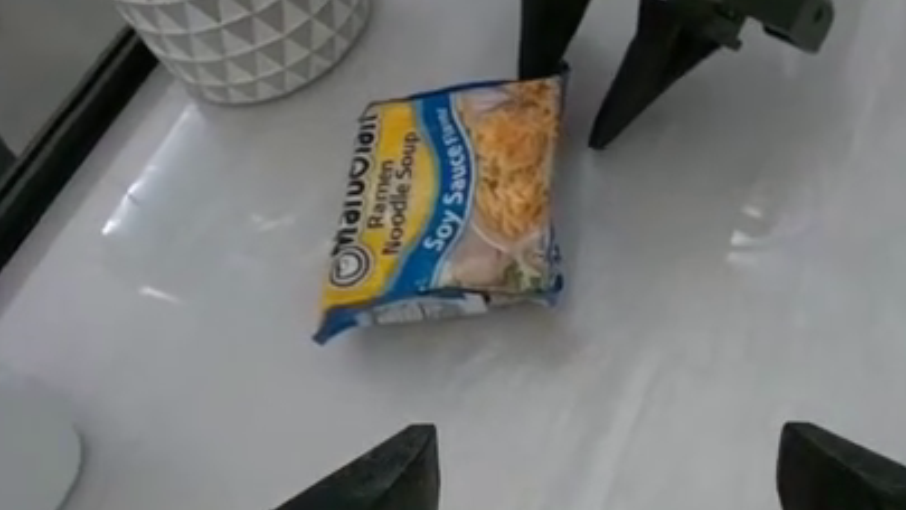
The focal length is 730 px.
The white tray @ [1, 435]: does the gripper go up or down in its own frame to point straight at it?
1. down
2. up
1
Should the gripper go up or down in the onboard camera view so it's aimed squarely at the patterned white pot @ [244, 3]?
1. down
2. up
2
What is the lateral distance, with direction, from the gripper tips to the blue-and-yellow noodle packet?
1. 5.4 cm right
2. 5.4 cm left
2
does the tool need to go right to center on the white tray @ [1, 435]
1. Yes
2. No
2
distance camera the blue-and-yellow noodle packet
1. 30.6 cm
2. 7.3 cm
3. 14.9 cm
1
